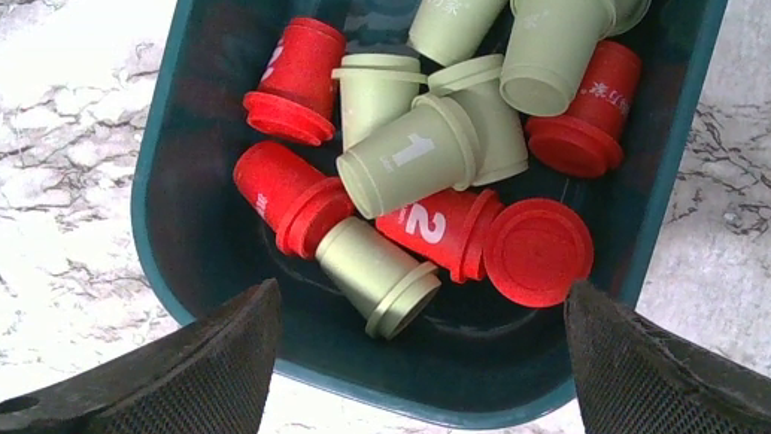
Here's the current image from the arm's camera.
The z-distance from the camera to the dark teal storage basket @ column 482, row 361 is 22.2 cm.
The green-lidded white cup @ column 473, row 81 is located 9.1 cm from the end effector's fingertips.
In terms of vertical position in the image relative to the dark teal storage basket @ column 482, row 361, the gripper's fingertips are further up.
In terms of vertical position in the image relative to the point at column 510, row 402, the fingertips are further up.
